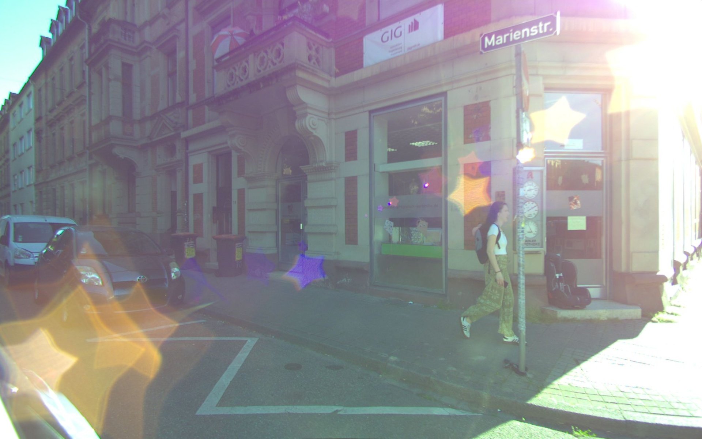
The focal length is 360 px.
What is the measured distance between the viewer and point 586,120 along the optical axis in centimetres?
759

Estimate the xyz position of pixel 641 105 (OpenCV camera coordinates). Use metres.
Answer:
(4.45, -1.65, 5.48)

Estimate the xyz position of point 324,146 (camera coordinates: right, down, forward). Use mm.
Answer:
(-430, -1438, 7558)

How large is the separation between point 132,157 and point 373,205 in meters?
11.6

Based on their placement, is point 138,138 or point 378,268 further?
point 138,138

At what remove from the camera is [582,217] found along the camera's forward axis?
5.73 m

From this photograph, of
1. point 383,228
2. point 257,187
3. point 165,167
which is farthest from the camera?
point 165,167

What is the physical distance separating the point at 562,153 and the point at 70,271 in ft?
25.1

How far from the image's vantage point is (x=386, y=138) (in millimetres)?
7342

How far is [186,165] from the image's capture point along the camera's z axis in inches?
467

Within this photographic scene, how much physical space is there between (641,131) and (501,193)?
2297mm

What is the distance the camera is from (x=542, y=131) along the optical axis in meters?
5.35

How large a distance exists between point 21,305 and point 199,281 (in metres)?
3.32

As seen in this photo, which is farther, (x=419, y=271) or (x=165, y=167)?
(x=165, y=167)

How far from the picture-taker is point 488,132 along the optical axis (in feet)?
18.3

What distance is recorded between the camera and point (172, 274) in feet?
20.5

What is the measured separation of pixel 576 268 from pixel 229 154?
917 cm

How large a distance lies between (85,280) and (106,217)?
45.9ft

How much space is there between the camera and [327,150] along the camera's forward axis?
7.60 m

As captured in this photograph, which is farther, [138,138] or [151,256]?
[138,138]

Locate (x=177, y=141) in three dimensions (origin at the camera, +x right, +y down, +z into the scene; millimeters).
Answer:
(-5753, -2544, 12465)

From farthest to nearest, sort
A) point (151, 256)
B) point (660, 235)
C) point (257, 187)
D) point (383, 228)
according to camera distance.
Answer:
point (257, 187), point (383, 228), point (151, 256), point (660, 235)

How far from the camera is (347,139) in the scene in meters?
7.44
